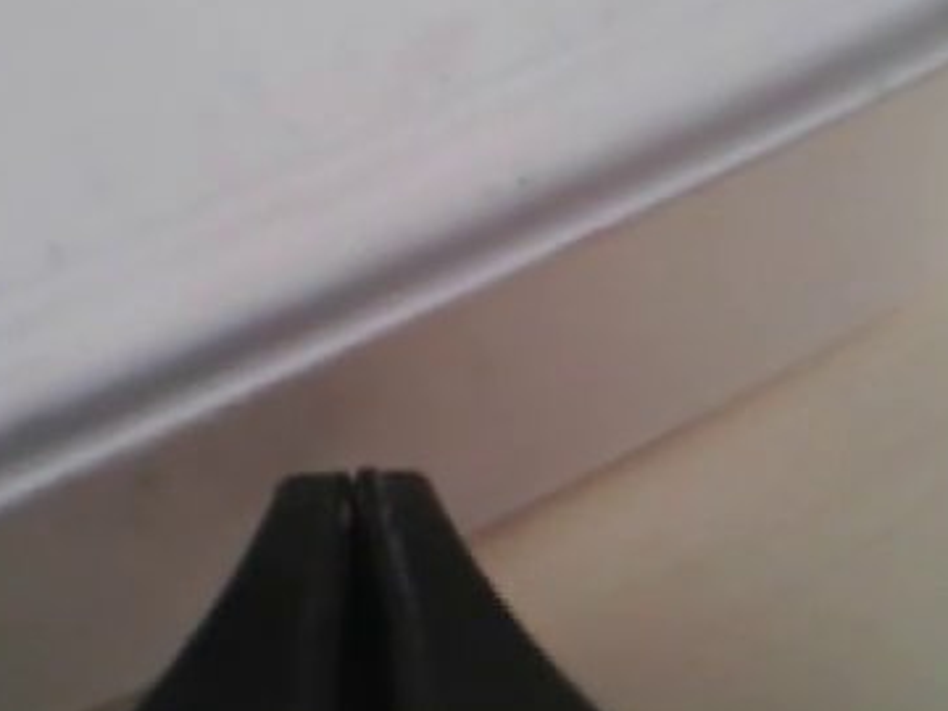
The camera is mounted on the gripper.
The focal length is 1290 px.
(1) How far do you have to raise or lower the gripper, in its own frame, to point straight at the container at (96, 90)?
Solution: Shift 4.1 cm up.
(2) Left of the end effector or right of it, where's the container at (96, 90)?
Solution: Going by the photo, left.
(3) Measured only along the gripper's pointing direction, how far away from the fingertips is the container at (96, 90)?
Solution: The container at (96, 90) is 1.6 cm ahead.
